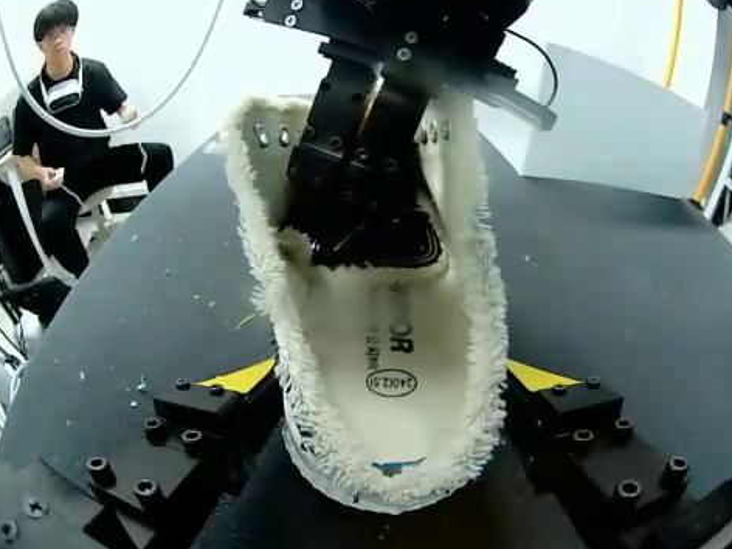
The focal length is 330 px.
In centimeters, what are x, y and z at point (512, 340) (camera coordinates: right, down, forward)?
(7.1, 3.3, 14.7)

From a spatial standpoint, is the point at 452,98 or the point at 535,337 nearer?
the point at 452,98

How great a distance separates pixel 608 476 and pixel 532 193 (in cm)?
27.0

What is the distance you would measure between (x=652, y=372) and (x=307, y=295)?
0.184m

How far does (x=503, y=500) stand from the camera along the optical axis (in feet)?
0.299

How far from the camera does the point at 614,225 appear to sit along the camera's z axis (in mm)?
228

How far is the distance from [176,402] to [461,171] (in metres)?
0.111

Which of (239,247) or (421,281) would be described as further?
(239,247)

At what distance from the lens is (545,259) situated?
19.3 cm

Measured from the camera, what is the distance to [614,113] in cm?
23.3

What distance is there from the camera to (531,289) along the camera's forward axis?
0.569ft

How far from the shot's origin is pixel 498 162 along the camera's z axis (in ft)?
1.030

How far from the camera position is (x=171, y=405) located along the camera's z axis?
69 millimetres

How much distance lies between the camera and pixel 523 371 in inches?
3.56

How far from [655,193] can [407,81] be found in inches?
15.87

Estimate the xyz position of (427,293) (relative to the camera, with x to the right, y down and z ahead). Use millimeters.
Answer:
(26, 8, 137)
